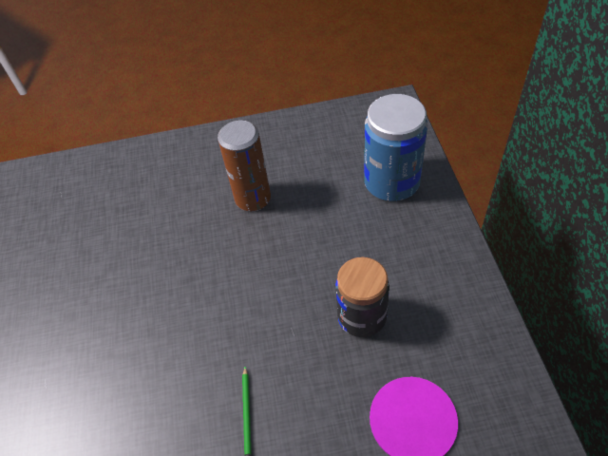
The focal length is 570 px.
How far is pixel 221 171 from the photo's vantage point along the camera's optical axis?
34.50 inches

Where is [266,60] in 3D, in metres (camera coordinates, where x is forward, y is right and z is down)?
(2.169, -0.142, -0.633)

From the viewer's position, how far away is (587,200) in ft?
2.941

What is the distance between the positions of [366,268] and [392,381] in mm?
135

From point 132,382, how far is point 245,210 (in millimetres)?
277

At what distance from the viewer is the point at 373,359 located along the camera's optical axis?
680 millimetres

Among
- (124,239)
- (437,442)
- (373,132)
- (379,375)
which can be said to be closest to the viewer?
(437,442)

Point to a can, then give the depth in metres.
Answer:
[245,164], 0.743 metres

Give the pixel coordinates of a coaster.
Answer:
[413,418]

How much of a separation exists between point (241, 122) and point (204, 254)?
187mm

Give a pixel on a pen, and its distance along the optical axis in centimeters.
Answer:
[246, 413], 64.5 centimeters

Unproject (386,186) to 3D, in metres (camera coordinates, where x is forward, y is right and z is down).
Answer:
(0.788, 0.113, -0.057)

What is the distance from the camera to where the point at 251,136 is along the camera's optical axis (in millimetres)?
726

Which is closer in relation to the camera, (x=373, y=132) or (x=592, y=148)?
(x=373, y=132)

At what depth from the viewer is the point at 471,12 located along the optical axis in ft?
7.372

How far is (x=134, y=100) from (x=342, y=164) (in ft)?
4.744

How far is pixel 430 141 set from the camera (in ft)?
2.890

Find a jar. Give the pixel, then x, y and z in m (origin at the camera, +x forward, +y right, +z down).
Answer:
(362,296), at (0.623, 0.063, 0.075)

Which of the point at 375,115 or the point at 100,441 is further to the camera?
the point at 375,115

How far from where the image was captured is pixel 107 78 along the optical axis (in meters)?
2.176

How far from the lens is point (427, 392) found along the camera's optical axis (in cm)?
64.8
